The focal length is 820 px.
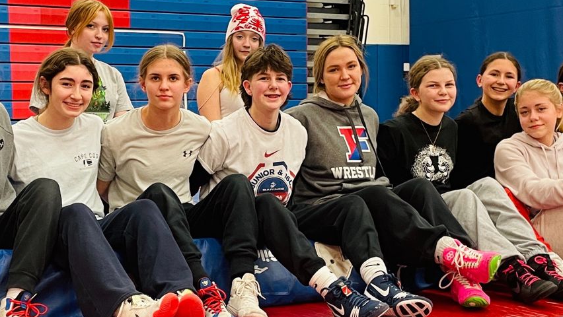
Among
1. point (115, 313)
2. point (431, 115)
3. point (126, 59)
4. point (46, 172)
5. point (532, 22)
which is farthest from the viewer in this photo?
point (532, 22)

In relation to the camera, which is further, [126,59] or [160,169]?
[126,59]

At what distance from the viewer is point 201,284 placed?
2.30 meters

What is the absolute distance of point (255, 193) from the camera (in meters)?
2.69

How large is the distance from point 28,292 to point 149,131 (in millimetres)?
710

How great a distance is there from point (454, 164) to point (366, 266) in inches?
31.9

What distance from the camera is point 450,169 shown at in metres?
3.01

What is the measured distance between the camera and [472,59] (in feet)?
33.7

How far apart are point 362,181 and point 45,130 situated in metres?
1.06

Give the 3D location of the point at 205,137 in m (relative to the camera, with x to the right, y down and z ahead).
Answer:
(-0.25, -0.07, 2.70)

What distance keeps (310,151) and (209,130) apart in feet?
1.19

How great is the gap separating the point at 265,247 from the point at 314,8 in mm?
6987

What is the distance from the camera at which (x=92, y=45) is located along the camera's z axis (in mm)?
3415

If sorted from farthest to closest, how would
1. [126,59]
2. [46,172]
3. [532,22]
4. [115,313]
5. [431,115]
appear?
1. [532,22]
2. [126,59]
3. [431,115]
4. [46,172]
5. [115,313]

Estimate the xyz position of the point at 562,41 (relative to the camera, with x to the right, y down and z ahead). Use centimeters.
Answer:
(317, -132, 920)

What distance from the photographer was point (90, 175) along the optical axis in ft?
8.36

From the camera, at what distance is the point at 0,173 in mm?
2318

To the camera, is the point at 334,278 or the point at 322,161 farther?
the point at 322,161

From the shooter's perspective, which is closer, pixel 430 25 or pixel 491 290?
pixel 491 290

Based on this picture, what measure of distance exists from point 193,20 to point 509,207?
5959mm

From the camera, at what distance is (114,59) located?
7.80 metres

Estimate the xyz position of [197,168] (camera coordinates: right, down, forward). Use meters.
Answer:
(-0.28, 0.03, 2.74)

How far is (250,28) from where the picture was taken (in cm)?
362
